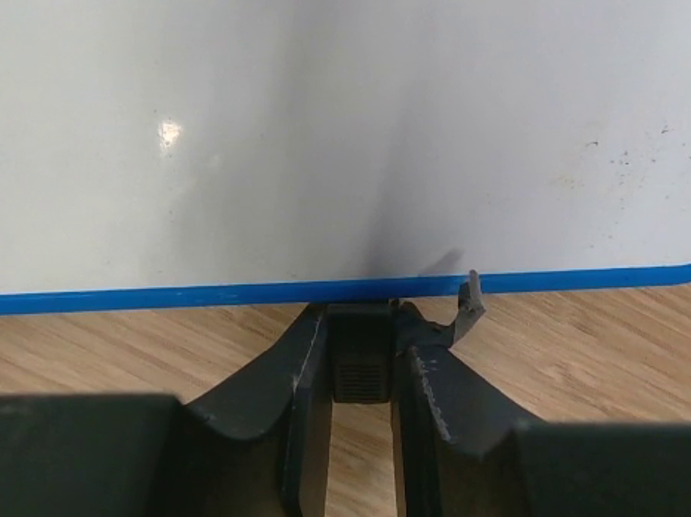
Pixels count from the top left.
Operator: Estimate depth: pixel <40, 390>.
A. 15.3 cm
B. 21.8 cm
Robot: A
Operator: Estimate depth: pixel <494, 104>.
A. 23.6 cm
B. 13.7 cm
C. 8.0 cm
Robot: B
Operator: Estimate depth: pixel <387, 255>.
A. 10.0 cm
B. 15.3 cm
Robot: B
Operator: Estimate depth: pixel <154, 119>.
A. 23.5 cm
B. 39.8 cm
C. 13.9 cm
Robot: C
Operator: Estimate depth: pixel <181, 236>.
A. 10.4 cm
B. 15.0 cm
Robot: B
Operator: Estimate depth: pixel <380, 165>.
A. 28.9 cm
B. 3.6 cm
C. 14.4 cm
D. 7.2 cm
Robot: C
